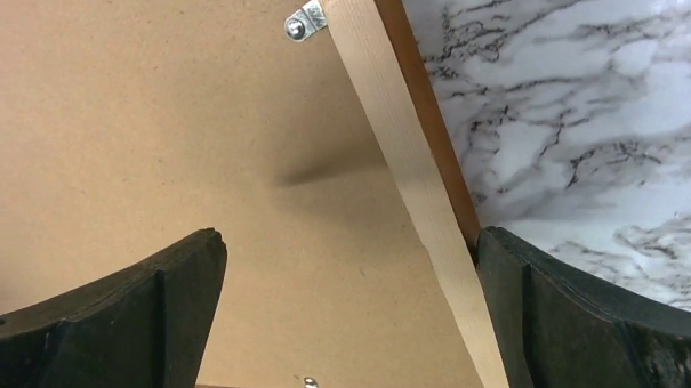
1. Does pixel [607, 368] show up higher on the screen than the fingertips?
No.
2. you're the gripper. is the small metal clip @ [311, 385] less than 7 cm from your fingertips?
no
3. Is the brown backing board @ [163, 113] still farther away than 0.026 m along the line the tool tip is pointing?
yes
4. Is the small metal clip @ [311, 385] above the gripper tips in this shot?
No.
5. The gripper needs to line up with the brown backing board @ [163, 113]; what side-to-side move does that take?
For the brown backing board @ [163, 113]: 7.2 cm left.
